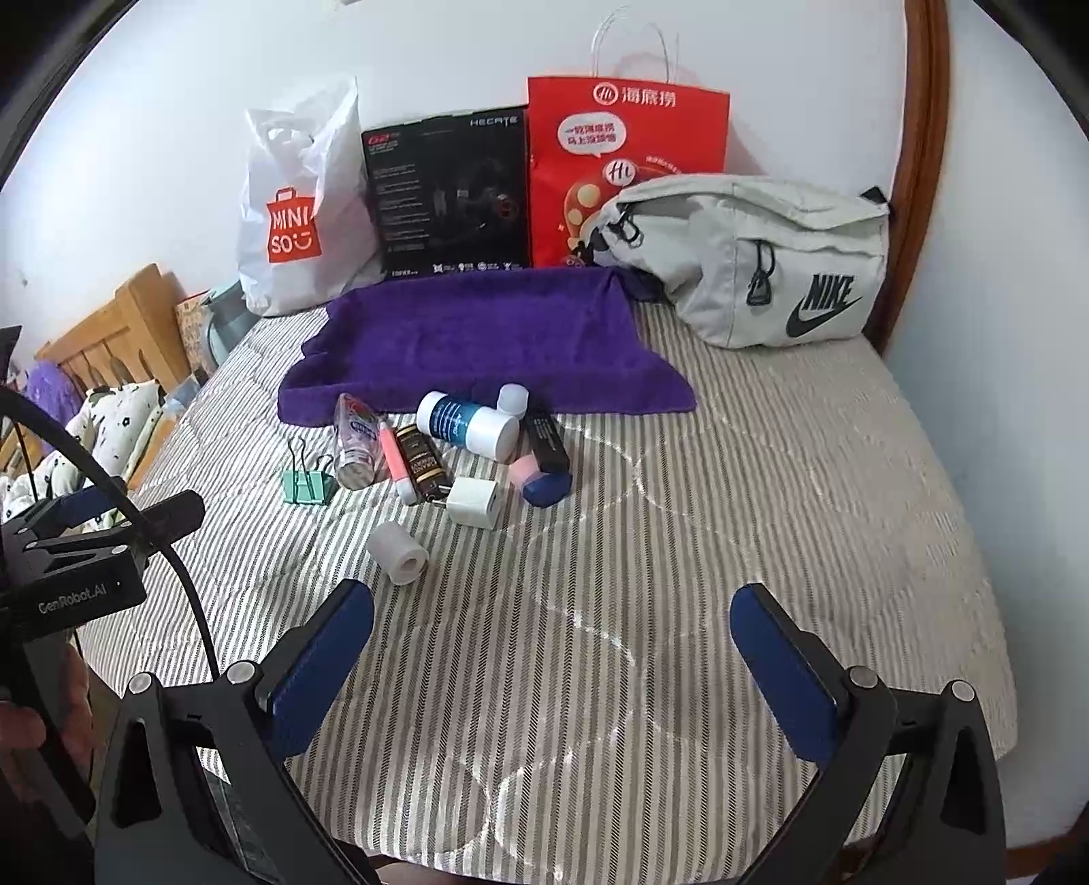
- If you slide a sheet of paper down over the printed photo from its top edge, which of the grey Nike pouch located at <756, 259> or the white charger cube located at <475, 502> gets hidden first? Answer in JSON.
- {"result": "the grey Nike pouch"}
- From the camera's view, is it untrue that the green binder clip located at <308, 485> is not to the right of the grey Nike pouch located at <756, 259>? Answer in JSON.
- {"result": "no"}
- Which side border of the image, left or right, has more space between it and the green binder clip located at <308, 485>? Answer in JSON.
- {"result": "right"}
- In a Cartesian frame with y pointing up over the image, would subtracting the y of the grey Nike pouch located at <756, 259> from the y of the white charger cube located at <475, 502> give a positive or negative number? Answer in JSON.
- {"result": "negative"}
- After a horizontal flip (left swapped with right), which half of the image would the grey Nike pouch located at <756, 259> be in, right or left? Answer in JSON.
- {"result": "left"}
